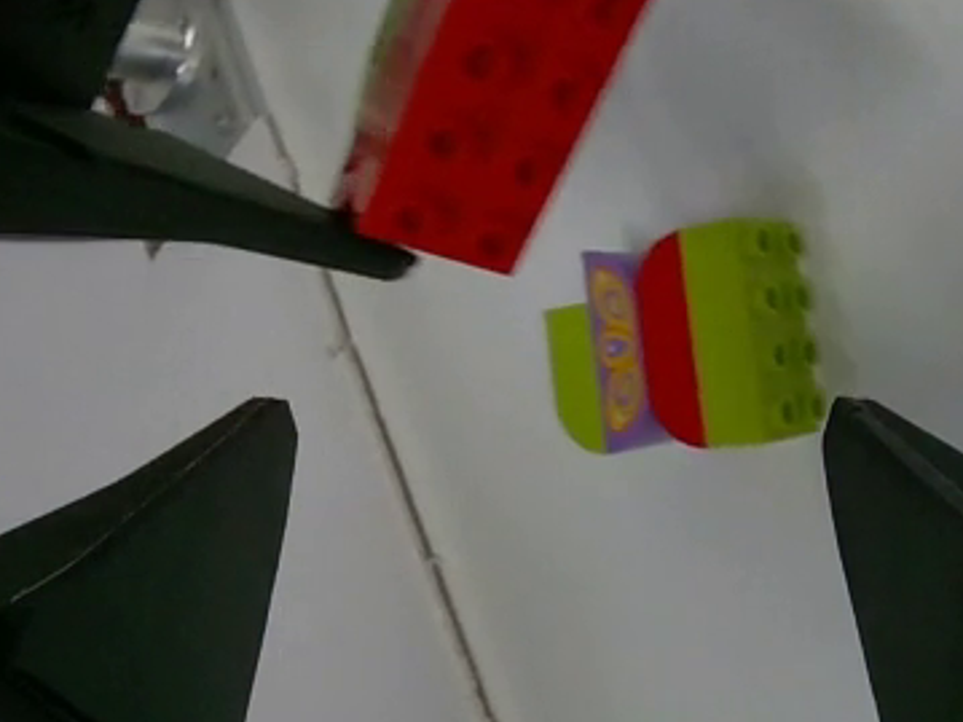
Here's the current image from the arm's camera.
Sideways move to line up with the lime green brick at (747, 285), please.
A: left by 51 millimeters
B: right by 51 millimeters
B
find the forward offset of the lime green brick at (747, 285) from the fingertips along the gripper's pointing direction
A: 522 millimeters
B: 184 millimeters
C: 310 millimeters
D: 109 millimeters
D
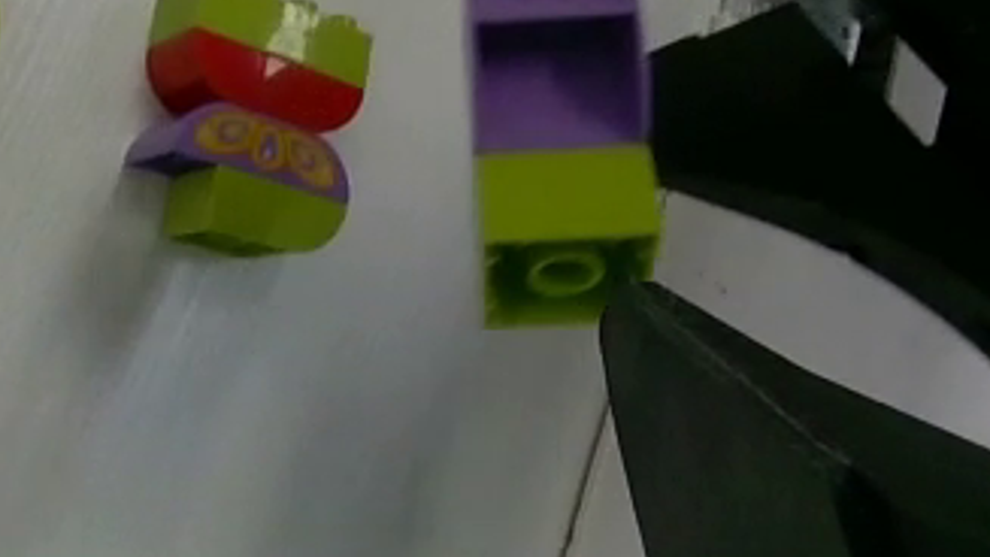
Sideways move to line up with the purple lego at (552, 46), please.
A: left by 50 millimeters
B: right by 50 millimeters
B
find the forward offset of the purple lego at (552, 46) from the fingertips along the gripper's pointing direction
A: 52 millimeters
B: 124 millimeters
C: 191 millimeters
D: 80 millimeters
D
